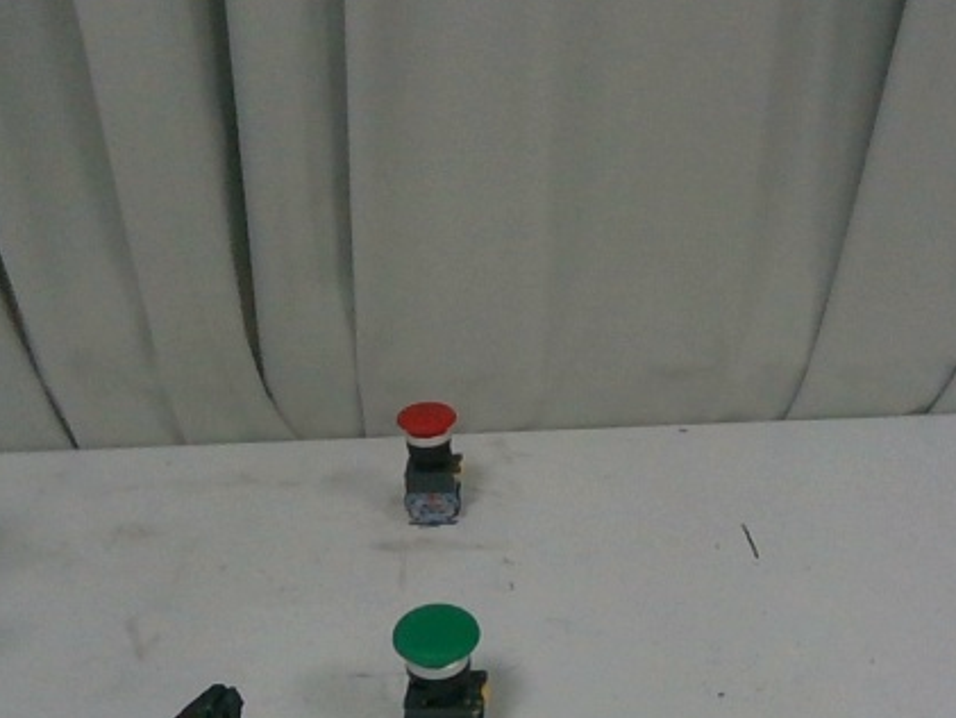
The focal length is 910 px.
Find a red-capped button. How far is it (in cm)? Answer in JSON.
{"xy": [423, 419], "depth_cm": 58.1}
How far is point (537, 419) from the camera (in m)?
0.715
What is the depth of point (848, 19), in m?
0.548
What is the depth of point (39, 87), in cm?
54.9
